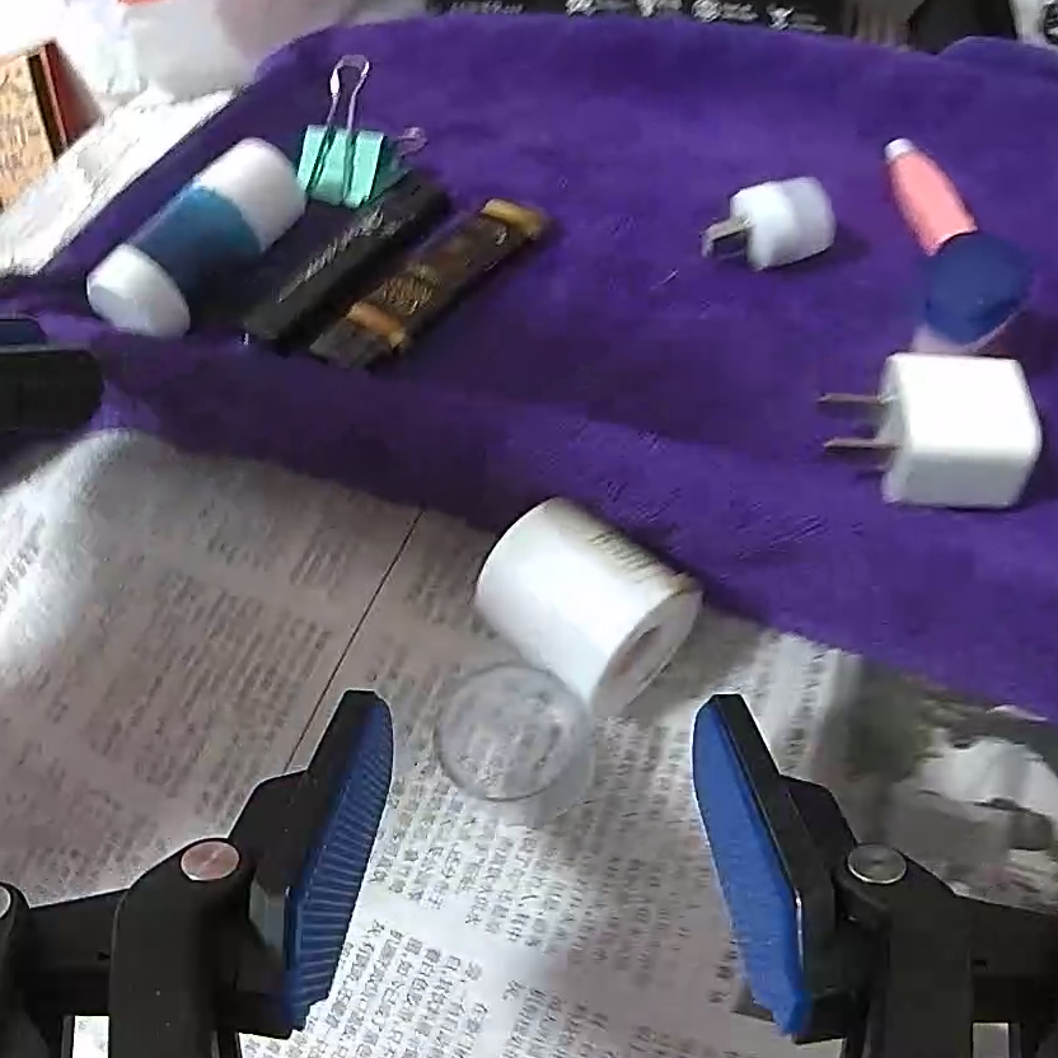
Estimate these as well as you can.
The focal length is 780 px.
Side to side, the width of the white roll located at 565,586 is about 3.8 cm.
